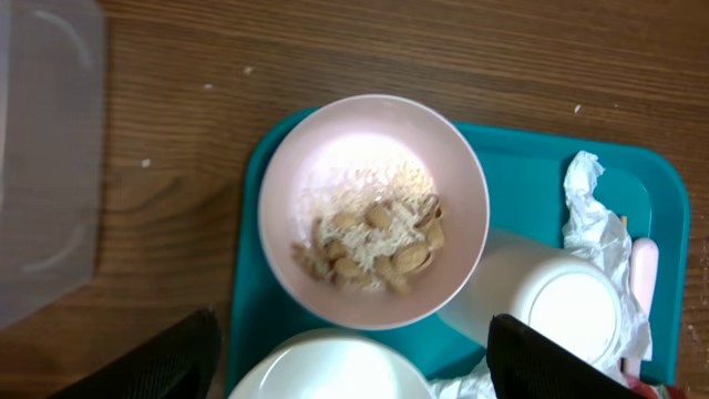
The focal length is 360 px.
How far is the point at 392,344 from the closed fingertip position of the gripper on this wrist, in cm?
15.3

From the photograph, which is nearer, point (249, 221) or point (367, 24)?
point (249, 221)

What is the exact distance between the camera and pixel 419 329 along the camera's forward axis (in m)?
0.237

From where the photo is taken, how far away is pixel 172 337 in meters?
0.074

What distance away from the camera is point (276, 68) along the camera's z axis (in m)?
0.224

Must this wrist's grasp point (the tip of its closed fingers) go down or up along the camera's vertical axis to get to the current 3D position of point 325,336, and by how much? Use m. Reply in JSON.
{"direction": "down", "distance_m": 0.038}

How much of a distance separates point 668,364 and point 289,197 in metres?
0.287

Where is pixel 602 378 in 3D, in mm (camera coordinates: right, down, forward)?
(42, 31, 61)

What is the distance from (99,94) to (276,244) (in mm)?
140

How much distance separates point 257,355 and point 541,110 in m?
0.249

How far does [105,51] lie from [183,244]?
12.2cm

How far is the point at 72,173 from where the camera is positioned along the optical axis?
0.207m

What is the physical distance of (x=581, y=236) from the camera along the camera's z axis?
0.238m

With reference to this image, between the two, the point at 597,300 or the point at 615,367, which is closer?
the point at 597,300

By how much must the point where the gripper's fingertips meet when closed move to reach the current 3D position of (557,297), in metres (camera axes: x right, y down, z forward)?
(0.090, 0.009, 0.062)

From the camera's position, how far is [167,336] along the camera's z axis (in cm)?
7.4

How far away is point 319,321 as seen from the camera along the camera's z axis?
0.226 m

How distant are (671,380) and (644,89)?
21.0cm

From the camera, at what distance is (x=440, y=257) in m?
0.209

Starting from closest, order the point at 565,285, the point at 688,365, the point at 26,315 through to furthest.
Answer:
the point at 565,285, the point at 26,315, the point at 688,365

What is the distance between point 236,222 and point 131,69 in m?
0.110

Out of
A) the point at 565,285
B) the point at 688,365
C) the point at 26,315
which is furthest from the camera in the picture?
the point at 688,365

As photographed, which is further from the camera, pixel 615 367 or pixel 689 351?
pixel 689 351

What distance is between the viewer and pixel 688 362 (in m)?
0.273

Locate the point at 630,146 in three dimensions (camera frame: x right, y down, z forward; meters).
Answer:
(0.187, -0.037, 0.243)

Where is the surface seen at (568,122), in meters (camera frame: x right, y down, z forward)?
(0.152, -0.056, 0.255)

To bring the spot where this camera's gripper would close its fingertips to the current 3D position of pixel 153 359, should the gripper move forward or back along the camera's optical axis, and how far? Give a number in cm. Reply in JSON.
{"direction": "back", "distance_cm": 3.0}
